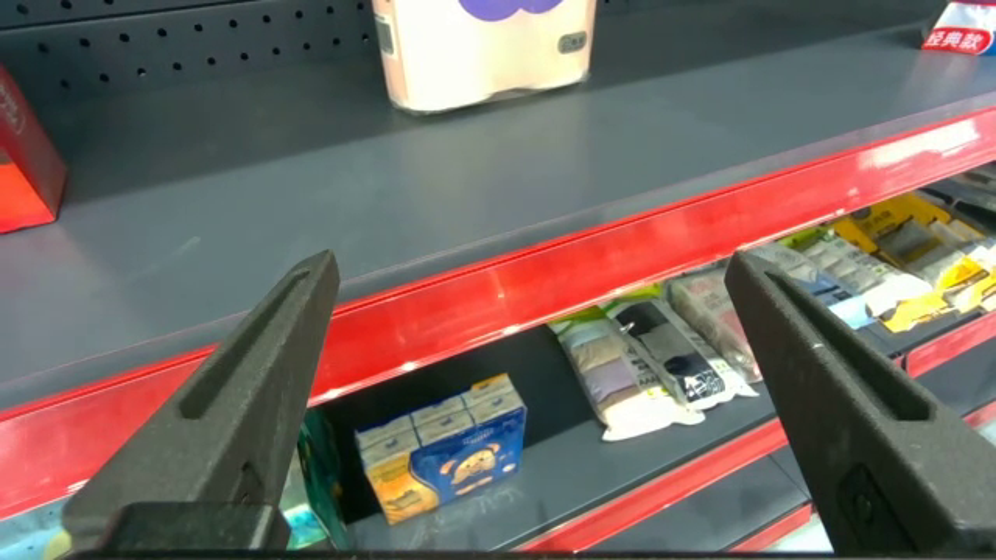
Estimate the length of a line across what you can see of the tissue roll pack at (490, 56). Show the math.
True span ≈ 15.0 cm
Opposite edges: (382, 56), (589, 56)
Span in the image = 589 − 382 = 207 px
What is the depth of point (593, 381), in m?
0.651
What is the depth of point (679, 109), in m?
0.354
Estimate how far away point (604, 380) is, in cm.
64.9
